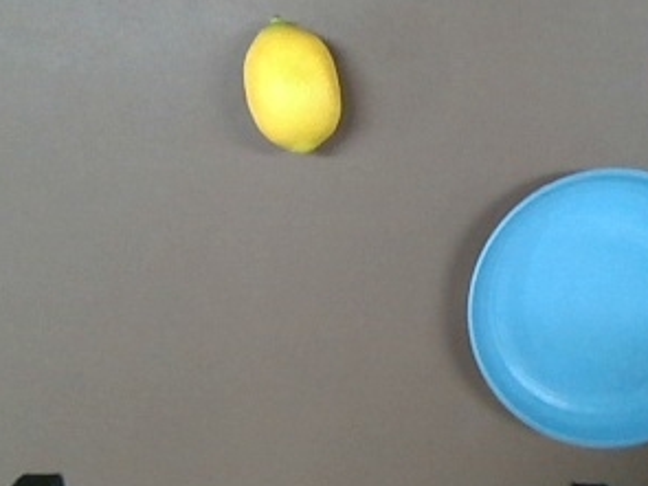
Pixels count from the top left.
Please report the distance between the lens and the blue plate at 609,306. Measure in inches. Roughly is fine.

24 inches

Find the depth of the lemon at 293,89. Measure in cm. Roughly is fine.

54 centimeters

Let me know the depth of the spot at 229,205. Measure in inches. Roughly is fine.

25 inches

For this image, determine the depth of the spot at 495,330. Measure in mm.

609 millimeters

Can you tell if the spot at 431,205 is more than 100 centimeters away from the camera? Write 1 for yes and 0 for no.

0

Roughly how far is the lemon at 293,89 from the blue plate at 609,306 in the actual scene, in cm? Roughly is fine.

27 centimeters

